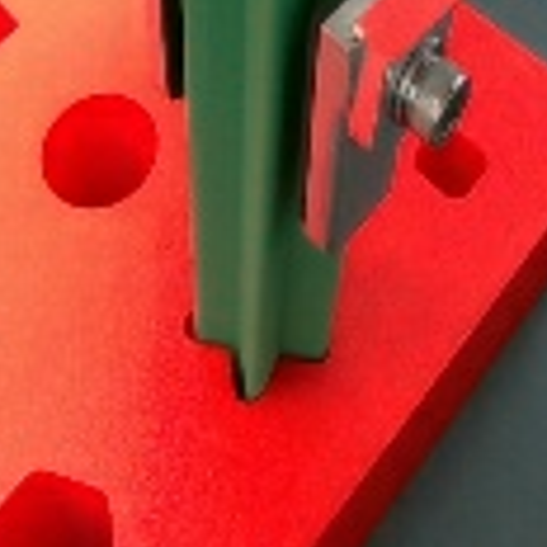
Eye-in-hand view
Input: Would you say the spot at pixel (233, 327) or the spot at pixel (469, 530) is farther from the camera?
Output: In terms of distance to the camera, between the spot at pixel (233, 327) and the spot at pixel (469, 530) the larger belongs to the spot at pixel (469, 530).
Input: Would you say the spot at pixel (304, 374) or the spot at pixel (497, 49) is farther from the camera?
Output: In terms of distance to the camera, between the spot at pixel (304, 374) and the spot at pixel (497, 49) the larger belongs to the spot at pixel (497, 49).
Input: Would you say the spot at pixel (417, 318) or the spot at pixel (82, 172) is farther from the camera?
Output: In terms of distance to the camera, between the spot at pixel (417, 318) and the spot at pixel (82, 172) the larger belongs to the spot at pixel (82, 172).
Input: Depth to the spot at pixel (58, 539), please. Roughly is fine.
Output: From the viewpoint of this photo, the spot at pixel (58, 539) is 8 inches away.
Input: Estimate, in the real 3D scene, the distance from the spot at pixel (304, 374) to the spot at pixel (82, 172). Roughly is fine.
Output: In the real scene, the spot at pixel (304, 374) and the spot at pixel (82, 172) are separated by 4 inches, point to point.
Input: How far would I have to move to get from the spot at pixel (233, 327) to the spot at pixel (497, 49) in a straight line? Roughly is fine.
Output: The 3D distance between the spot at pixel (233, 327) and the spot at pixel (497, 49) comes to 5 inches.
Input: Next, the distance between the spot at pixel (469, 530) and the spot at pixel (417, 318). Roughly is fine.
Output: The Euclidean distance from the spot at pixel (469, 530) to the spot at pixel (417, 318) measures 2 inches.
